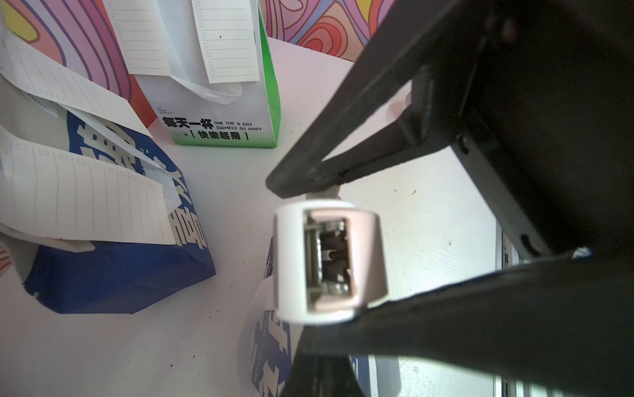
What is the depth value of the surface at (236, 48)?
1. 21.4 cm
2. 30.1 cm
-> 2
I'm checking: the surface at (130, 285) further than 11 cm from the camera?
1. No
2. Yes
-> 2
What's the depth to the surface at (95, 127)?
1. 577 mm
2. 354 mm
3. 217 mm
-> 3
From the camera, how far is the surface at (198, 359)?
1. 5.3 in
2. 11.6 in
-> 2
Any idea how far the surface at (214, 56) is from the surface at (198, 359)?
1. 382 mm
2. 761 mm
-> 1
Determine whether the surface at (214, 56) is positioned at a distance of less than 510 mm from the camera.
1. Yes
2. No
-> 1
